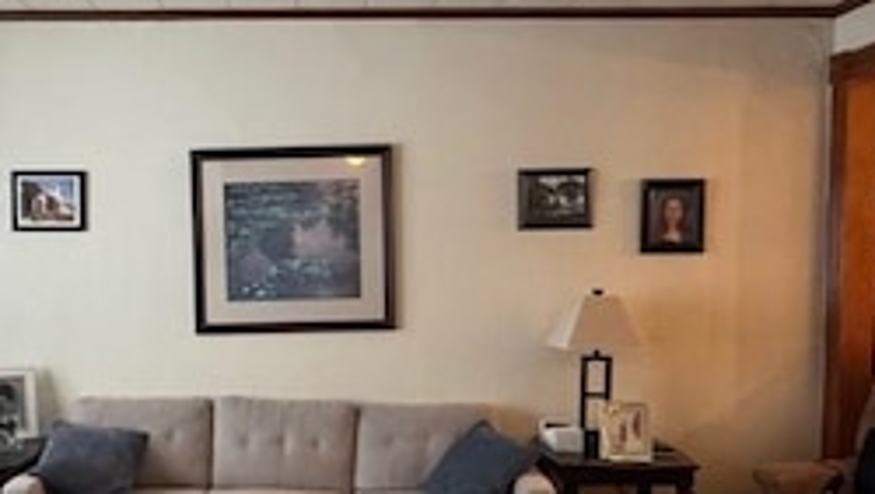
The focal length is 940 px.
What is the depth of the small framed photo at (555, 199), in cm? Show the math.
Opposite edges: (517, 199), (593, 199)
Actual size ≈ 36.6 cm
Apparent size = 593 - 517 = 76 px
Distance = focal length · actual size / apparent size = 940 · 36.6 / 76 = 452.7 cm
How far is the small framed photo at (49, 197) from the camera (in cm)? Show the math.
Opposite edges: (10, 201), (87, 201)
Actual size ≈ 37.6 cm
Apparent size = 87 - 10 = 77 px
Distance = focal length · actual size / apparent size = 940 · 37.6 / 77 = 459.0 cm
